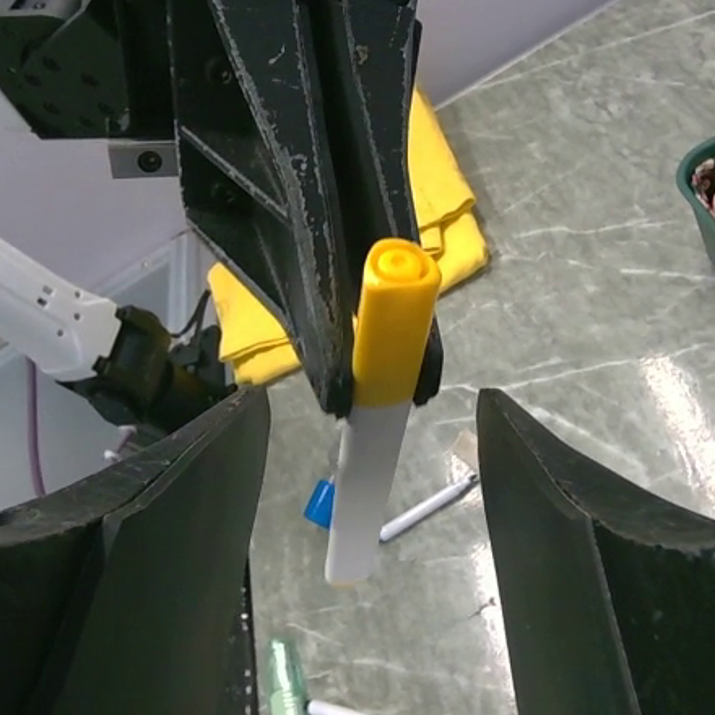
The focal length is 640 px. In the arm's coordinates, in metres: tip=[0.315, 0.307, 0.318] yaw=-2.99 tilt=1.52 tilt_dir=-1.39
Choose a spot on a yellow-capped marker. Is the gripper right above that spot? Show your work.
Yellow-capped marker: pixel (400, 277)
Going straight down, the gripper lands at: (369, 400)
Gap right in the image ~ 0.033 m
Gap up in the image ~ -0.011 m (measured parallel to the ground, though from here the point appears above the landing spot)
Image right, in the arm's axes = (cos(yaw), sin(yaw)) = (cos(-2.99), sin(-2.99)) = (-0.989, -0.151)
Image up, in the arm's axes = (-sin(yaw), cos(yaw)) = (0.151, -0.989)
Move = gap right * image right + gap up * image up = 0.033 * (-0.989, -0.151) + (-0.011) * (0.151, -0.989) = (-0.034, 0.006) m
Goal = tip + move = (0.315, 0.307) + (-0.034, 0.006) = (0.281, 0.313) m
Length of the move = sqrt((-0.034)**2 + 0.006**2) = 0.035 m
Lined up (within 0.02 m)? 0.035 >= 0.02, so no
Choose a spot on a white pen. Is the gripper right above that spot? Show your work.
White pen: pixel (457, 488)
Going straight down, the gripper lands at: (369, 400)
Gap right in the image ~ -0.102 m (measured parallel to the ground, though from here the point appears right of the landing spot)
Gap up in the image ~ 0.104 m (measured parallel to the ground, though from here the point appears below the landing spot)
Image right, in the arm's axes = (cos(yaw), sin(yaw)) = (cos(-2.99), sin(-2.99)) = (-0.989, -0.151)
Image up, in the arm's axes = (-sin(yaw), cos(yaw)) = (0.151, -0.989)
Move = gap right * image right + gap up * image up = -0.102 * (-0.989, -0.151) + 0.104 * (0.151, -0.989) = (0.117, -0.087) m
Goal = tip + move = (0.315, 0.307) + (0.117, -0.087) = (0.432, 0.220) m
Length of the move = sqrt(0.117**2 + (-0.087)**2) = 0.146 m
Lined up (within 0.02 m)? 0.146 >= 0.02, so no
